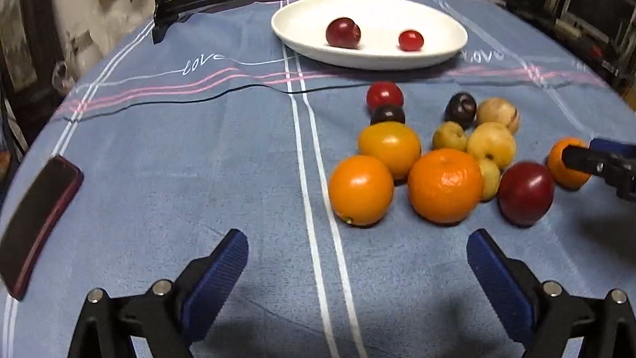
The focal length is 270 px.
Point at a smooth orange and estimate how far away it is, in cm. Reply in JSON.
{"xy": [446, 178], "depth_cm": 14.2}
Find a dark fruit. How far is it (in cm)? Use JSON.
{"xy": [342, 31], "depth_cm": 27.8}
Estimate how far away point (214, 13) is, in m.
0.442
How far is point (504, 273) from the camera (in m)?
0.075
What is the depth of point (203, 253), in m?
0.133
